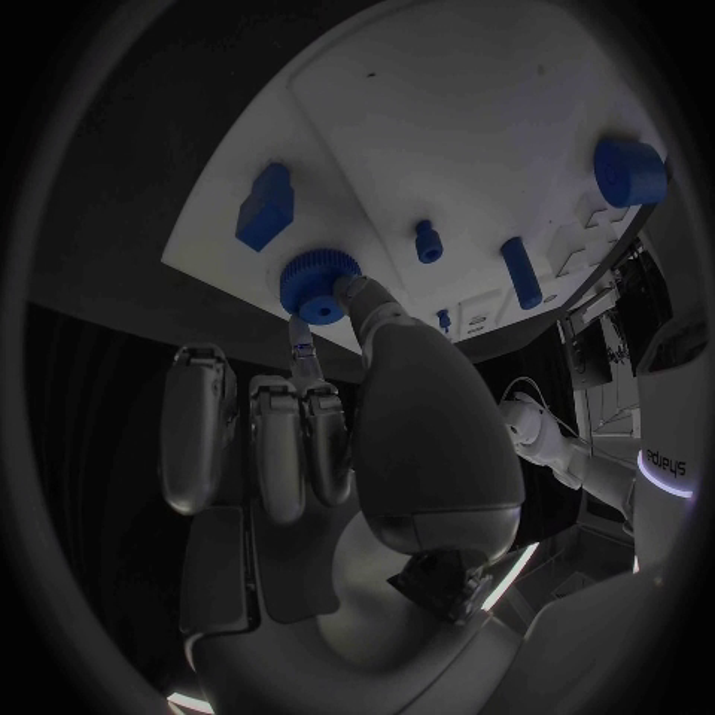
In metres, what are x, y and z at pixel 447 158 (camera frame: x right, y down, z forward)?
(0.038, -0.064, 0.060)

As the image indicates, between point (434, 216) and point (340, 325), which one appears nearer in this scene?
point (434, 216)

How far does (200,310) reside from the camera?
0.15 meters

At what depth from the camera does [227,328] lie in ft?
0.62

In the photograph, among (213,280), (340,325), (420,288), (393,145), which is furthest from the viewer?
(340,325)

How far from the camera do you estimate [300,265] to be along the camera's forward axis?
0.12 metres

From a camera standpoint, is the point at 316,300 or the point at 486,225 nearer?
the point at 486,225

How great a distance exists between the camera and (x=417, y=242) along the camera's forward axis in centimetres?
9.1

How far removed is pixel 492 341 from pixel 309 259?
18.11 inches

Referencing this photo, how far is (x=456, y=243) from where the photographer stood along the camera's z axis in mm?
105

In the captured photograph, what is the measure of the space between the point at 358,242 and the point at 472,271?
91 millimetres

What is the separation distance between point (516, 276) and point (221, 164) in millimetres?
169

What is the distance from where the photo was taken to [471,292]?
189 mm

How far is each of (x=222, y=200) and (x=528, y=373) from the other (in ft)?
5.04

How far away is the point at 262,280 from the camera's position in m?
0.13

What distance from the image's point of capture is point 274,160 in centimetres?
6.5

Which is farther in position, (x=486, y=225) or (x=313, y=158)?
(x=486, y=225)

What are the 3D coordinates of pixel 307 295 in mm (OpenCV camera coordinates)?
(-31, -33, 132)

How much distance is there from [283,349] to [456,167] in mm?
253

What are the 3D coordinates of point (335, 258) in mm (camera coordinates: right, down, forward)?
(-11, -49, 119)

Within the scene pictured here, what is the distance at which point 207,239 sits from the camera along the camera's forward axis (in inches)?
3.52

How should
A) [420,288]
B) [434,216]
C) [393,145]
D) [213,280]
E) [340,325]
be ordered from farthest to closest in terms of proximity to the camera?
[340,325], [420,288], [213,280], [434,216], [393,145]

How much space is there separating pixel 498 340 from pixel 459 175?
45.1 cm
